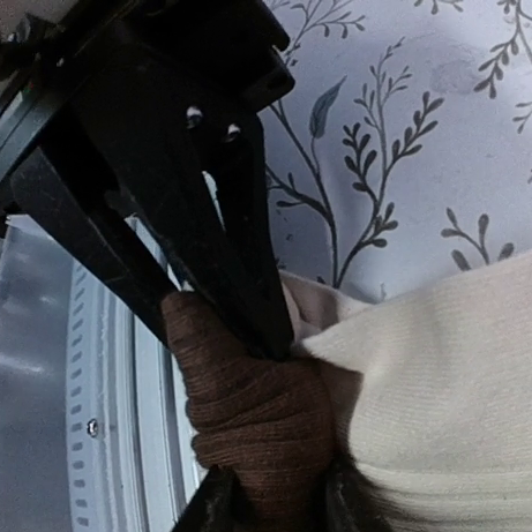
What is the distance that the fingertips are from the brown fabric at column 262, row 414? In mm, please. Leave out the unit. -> 24
